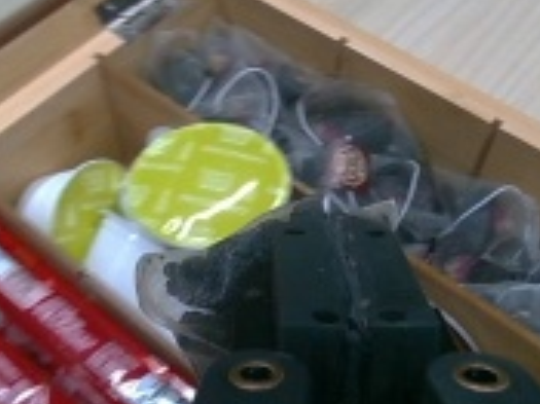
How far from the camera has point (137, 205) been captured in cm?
21.7

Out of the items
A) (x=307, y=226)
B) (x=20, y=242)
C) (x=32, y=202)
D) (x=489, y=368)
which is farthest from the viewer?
(x=32, y=202)

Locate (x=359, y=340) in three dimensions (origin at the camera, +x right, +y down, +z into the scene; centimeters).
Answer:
(1.1, 1.7, 8.2)

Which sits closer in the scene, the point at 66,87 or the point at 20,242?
the point at 20,242

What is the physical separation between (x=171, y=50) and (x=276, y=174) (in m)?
0.096

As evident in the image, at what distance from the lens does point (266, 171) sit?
223 mm

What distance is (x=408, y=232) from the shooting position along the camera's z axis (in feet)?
0.841

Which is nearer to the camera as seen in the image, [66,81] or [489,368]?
[489,368]

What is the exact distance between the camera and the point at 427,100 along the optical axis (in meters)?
0.264

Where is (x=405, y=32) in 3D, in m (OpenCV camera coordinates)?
(0.079, -0.098, 0.395)

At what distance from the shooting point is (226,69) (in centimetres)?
28.4

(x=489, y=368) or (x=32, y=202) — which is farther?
(x=32, y=202)

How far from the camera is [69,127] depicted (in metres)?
0.277

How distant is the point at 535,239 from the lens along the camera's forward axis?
0.827 feet

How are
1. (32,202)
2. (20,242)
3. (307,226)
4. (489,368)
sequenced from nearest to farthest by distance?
1. (489,368)
2. (307,226)
3. (20,242)
4. (32,202)

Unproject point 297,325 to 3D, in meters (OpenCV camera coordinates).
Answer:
(0.003, 0.015, 0.082)

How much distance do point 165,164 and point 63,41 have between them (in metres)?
0.083

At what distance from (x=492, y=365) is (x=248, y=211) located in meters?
0.142

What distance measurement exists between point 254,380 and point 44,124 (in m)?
0.217

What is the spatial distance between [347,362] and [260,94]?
0.661 ft

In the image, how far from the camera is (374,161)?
0.267 metres

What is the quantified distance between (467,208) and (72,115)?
0.162 m

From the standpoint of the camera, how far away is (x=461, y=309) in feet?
0.694
